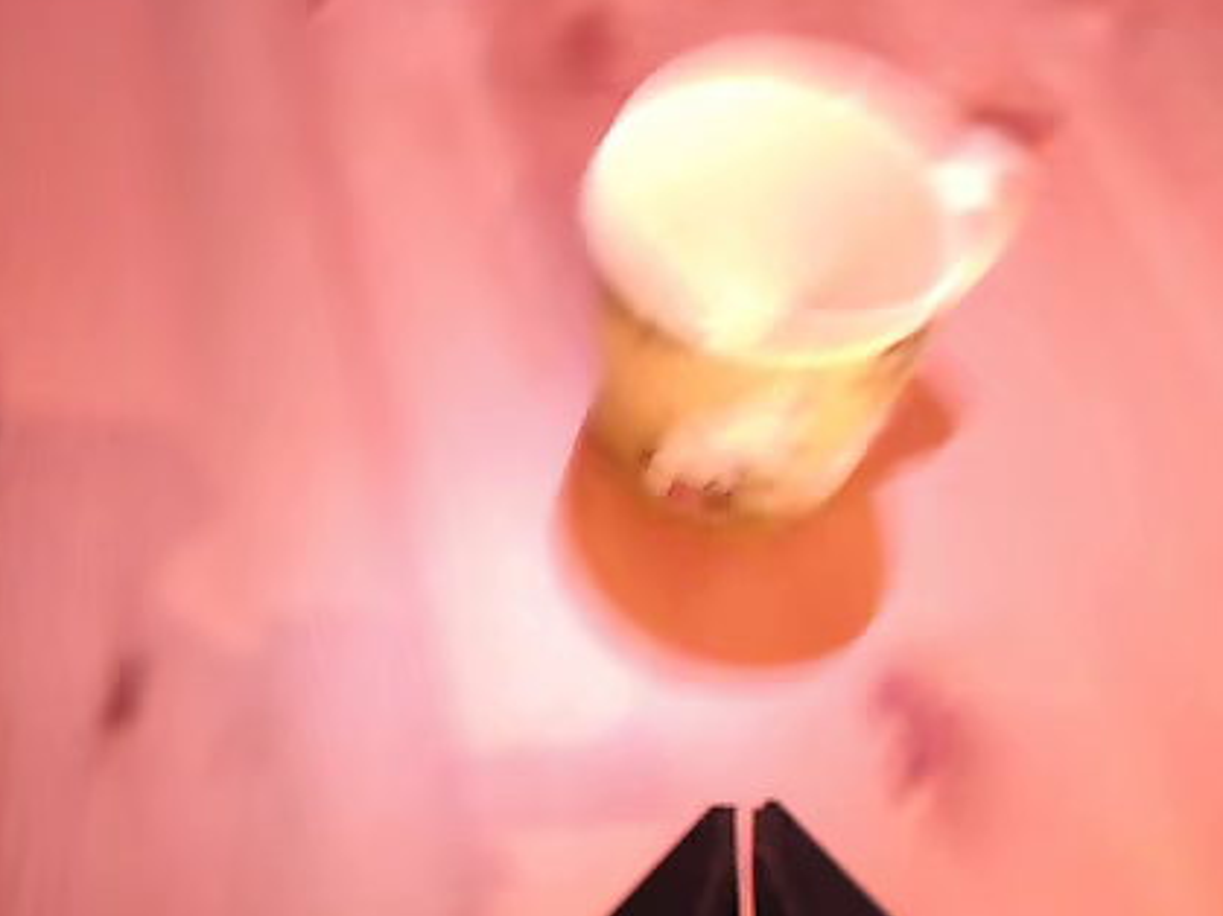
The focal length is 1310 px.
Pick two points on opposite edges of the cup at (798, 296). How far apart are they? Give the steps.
Actual size ≈ 7.8 cm
Edge pixels: (593, 159), (911, 371)
Size in the image = √((911 − 593)² + (371 − 159)²) = 382 px
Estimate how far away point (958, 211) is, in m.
0.281
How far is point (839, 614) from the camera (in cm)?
31.1
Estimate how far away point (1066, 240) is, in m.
0.387
